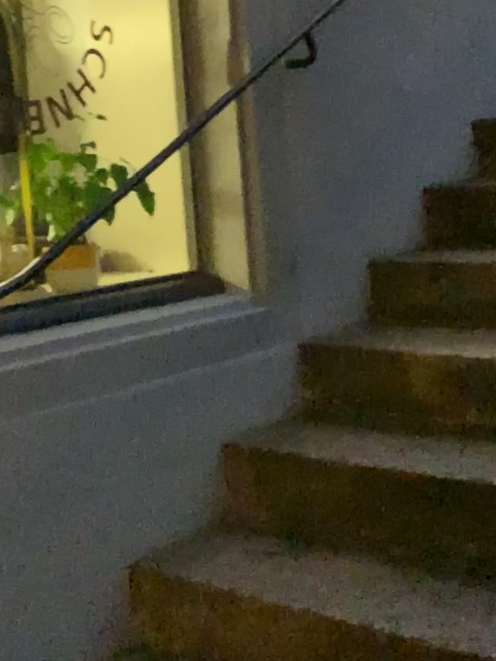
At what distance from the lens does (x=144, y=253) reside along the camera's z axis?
3223 millimetres

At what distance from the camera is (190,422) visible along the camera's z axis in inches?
112

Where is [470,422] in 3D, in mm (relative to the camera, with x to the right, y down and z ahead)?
(478, 194, 2754)

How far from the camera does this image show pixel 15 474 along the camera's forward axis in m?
2.42

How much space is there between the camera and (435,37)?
3623 mm

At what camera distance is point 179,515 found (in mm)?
2821

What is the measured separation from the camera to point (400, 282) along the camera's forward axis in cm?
328

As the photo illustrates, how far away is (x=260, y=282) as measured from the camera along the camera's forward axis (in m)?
3.03

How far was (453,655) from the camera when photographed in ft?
6.96

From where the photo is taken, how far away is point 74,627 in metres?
2.57

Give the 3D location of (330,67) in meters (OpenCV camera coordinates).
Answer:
(0.22, -0.69, 3.21)

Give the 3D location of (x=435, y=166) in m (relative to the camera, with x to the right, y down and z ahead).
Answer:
(0.55, -0.48, 3.63)
